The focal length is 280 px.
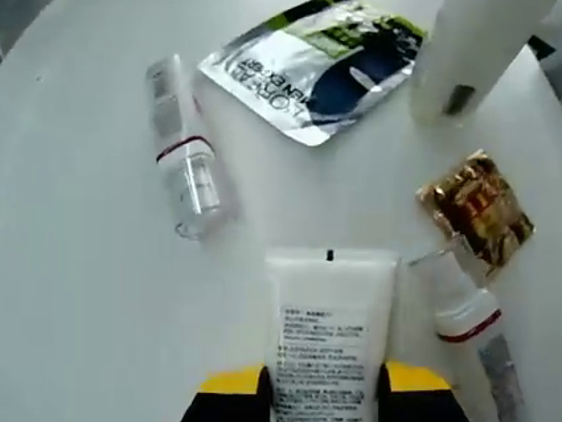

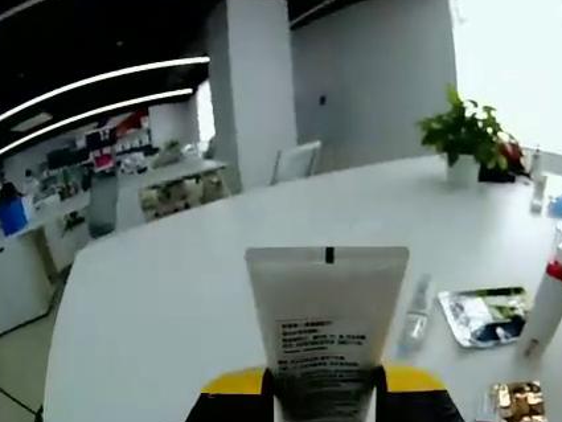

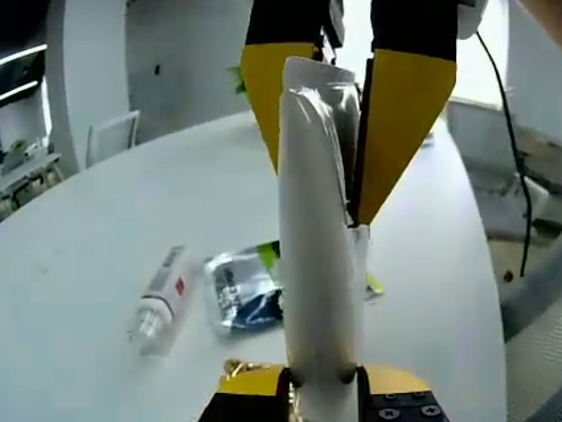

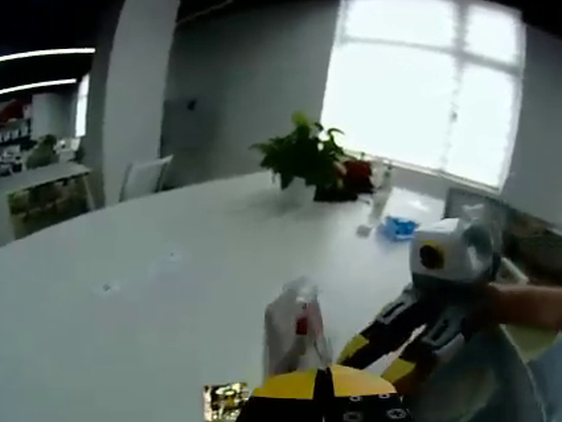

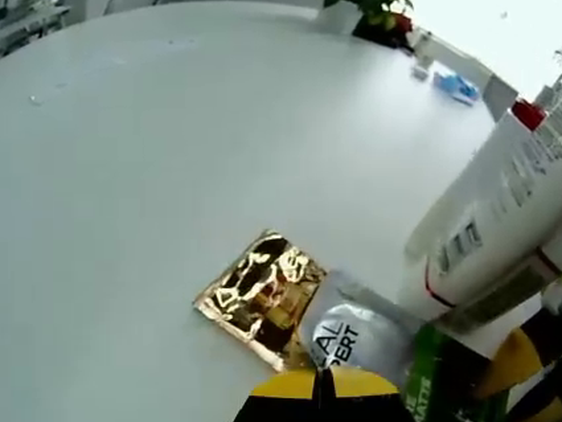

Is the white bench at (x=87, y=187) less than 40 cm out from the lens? Yep.
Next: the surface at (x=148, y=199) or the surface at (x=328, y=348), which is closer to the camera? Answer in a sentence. Of the surface at (x=148, y=199) and the surface at (x=328, y=348), the shallower in depth is the surface at (x=328, y=348).
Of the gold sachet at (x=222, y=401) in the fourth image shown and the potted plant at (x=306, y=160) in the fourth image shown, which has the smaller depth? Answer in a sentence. Measured from the camera, the closer of the gold sachet at (x=222, y=401) in the fourth image shown and the potted plant at (x=306, y=160) in the fourth image shown is the gold sachet.
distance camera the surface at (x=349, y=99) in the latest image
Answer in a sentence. The distance between the lens and the surface at (x=349, y=99) in the latest image is 34.5 cm.
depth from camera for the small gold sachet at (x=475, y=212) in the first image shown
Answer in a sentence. The distance from the camera to the small gold sachet at (x=475, y=212) in the first image shown comes out to 13.0 cm.
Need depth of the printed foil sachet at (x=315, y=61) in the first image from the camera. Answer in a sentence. The photo places the printed foil sachet at (x=315, y=61) in the first image at a depth of 17.0 cm.
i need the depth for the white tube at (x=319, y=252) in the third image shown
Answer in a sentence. The camera sees the white tube at (x=319, y=252) in the third image shown at a depth of 6.7 cm.
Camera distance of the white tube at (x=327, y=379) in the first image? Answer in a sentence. The white tube at (x=327, y=379) in the first image appears at a camera distance of 9.6 cm.
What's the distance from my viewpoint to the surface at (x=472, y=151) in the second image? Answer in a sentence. The camera sees the surface at (x=472, y=151) in the second image at a depth of 82.2 cm.
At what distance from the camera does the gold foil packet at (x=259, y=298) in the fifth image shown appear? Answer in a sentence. The z-distance from the camera to the gold foil packet at (x=259, y=298) in the fifth image shown is 13.3 cm.
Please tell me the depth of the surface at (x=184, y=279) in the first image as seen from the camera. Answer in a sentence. Looking through the camera, the surface at (x=184, y=279) in the first image is about 14.0 cm away.
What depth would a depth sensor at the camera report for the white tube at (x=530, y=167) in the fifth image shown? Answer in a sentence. Along the camera's viewing axis, the white tube at (x=530, y=167) in the fifth image shown is 7.5 cm out.
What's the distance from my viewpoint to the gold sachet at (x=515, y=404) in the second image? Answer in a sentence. The gold sachet at (x=515, y=404) in the second image is at a depth of 15.1 cm.
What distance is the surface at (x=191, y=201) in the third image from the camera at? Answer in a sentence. In camera coordinates, the surface at (x=191, y=201) in the third image has a depth of 46.3 cm.
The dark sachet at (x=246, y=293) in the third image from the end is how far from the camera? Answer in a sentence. By my estimate, the dark sachet at (x=246, y=293) in the third image from the end is 25.5 cm from the camera.
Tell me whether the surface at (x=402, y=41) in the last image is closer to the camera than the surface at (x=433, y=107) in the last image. Nope.
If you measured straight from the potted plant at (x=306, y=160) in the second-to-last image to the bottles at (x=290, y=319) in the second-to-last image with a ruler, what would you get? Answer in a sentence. The Euclidean distance from the potted plant at (x=306, y=160) in the second-to-last image to the bottles at (x=290, y=319) in the second-to-last image measures 89.2 cm.
